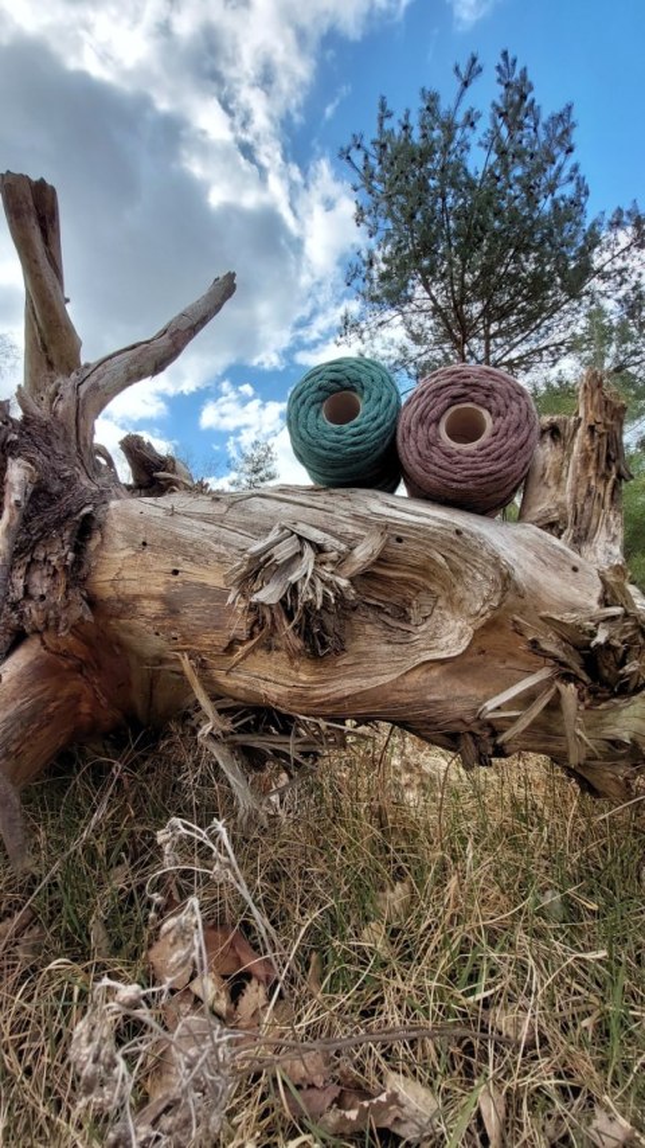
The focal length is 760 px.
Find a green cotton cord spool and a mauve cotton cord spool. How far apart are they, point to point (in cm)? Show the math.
Green cotton cord spool: at (347, 425), depth ≈ 80.8 cm
Mauve cotton cord spool: at (466, 437), depth ≈ 81.4 cm
Difference in the image plane ≈ 12.8 cm
Depth difference = 81.4 - 80.8 = 0.6 cm
Straight-line distance = sqrt(difference in the image plane^2 + depth difference^2) = sqrt(12.8^2 + 0.6^2) = 12.8 cm
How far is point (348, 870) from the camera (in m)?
0.824
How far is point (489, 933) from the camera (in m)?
0.750
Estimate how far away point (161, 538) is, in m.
0.805
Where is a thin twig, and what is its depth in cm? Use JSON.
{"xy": [362, 1041], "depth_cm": 52.1}
